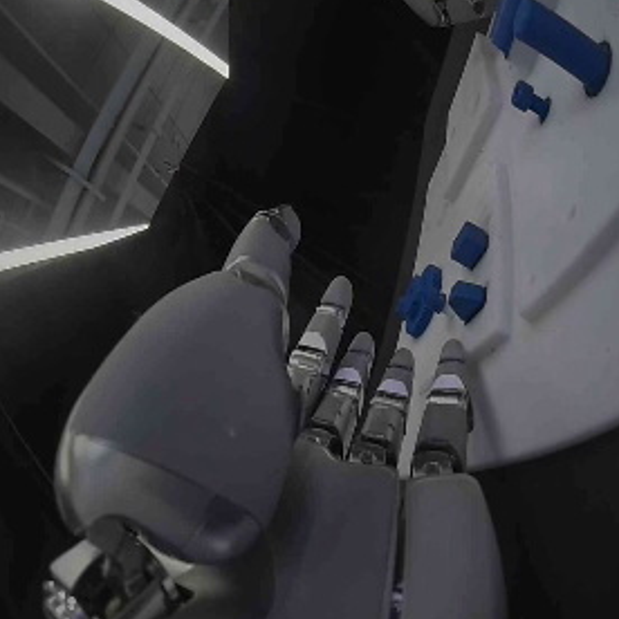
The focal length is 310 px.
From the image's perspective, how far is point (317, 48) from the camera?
1.280 meters

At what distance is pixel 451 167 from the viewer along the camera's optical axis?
11.21 inches

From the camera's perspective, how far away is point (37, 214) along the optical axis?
1.712 m

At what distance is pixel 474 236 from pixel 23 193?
273.3 centimetres

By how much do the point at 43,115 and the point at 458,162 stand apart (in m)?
2.647

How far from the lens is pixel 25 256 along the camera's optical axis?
3.619 feet

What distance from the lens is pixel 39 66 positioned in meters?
1.303

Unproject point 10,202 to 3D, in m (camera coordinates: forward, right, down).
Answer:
(1.462, -2.231, -0.587)

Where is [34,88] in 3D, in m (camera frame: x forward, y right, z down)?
(1.318, -1.947, -1.265)

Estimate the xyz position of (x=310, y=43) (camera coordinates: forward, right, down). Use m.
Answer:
(1.283, 0.054, -1.049)

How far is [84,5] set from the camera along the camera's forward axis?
1432 mm

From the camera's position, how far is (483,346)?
15.3 cm

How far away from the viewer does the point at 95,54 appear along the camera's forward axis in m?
1.721

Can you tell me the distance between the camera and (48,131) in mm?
1557

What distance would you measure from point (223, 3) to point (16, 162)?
7.018 feet

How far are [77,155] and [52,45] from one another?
0.788m
